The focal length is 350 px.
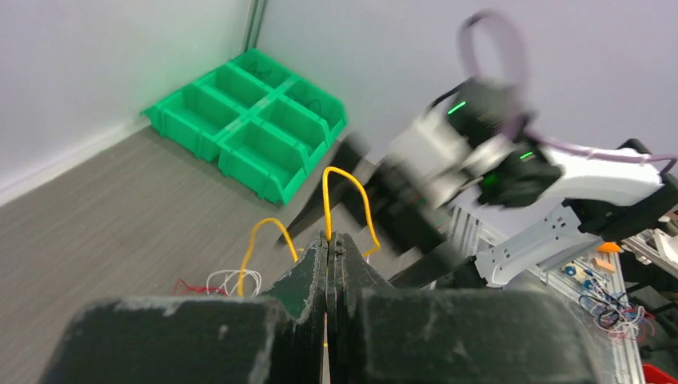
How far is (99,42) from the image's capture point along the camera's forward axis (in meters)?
0.558

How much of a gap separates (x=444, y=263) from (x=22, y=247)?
613 millimetres

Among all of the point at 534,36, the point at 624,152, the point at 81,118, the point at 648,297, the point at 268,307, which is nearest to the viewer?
the point at 268,307

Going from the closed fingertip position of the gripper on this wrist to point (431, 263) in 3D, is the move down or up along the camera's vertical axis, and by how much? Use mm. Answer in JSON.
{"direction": "down", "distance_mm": 37}

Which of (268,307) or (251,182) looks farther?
(251,182)

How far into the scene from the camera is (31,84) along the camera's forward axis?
0.503 meters

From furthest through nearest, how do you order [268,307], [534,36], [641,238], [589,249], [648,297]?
[648,297] > [641,238] > [589,249] > [534,36] > [268,307]

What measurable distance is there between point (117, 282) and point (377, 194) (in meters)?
0.464

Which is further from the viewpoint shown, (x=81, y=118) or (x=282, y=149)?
(x=282, y=149)

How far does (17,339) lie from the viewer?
17.80 inches

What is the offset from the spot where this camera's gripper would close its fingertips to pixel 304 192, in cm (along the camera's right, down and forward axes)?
(-7.7, -1.9, 65.1)

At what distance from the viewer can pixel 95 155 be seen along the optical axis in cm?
65.2

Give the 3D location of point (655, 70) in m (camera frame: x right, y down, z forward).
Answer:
(0.587, -0.227, 0.636)

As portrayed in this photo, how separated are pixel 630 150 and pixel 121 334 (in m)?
0.574

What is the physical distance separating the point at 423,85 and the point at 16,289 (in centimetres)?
84.1

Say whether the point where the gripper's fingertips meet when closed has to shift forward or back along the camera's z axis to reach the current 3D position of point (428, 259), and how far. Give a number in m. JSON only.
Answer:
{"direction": "forward", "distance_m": 0.121}

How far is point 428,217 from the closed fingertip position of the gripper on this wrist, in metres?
0.147

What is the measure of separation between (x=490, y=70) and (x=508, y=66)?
0.114 ft

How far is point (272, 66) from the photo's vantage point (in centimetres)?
93.9

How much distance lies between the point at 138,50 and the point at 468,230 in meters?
0.870

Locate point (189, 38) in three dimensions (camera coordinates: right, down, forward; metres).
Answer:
(-0.324, -0.333, 0.742)

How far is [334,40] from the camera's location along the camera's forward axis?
0.859 metres

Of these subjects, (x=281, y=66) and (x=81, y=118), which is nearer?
(x=81, y=118)

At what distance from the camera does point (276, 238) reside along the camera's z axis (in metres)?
0.696

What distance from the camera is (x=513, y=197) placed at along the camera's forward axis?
346 mm

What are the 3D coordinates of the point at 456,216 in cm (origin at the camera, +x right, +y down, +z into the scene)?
(32.7, 6.5, 95.8)

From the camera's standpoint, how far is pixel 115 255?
22.05 inches
